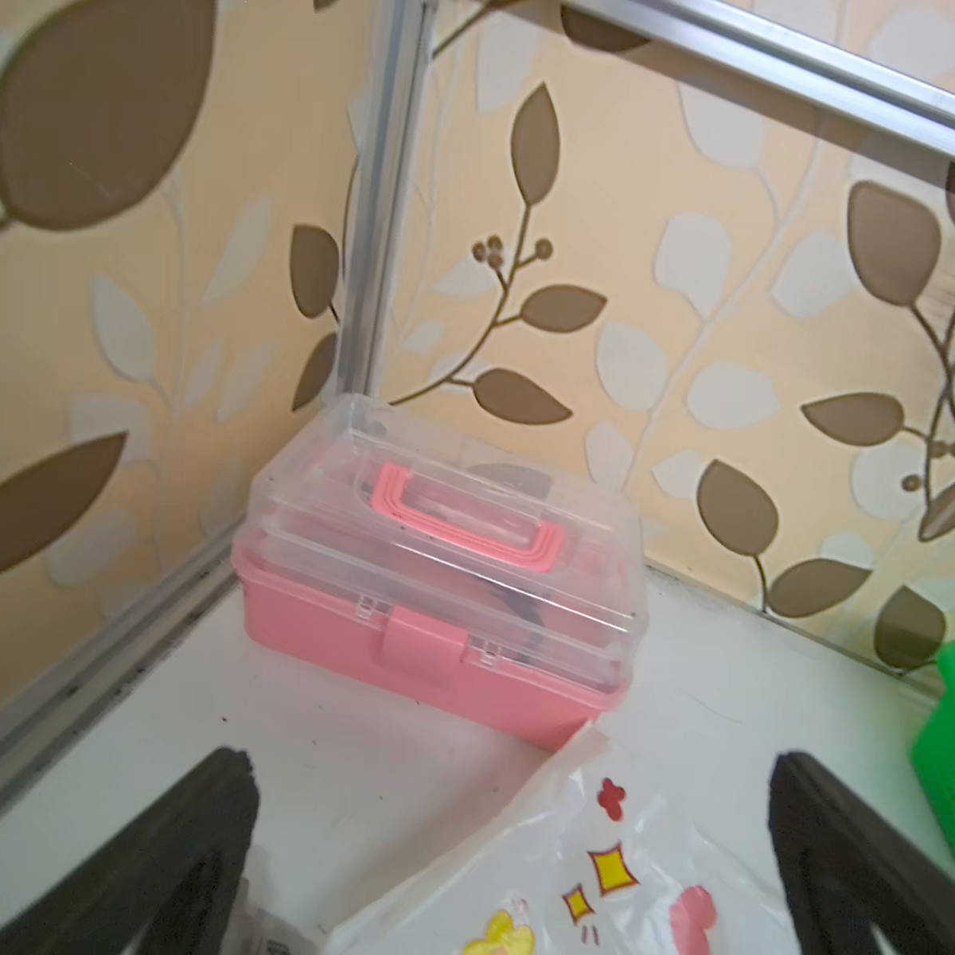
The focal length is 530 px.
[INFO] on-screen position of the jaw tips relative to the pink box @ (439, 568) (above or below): below
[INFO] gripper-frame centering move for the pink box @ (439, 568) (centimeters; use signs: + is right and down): -4, 10
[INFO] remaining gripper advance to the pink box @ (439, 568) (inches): 8
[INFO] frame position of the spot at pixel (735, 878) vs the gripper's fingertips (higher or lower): lower
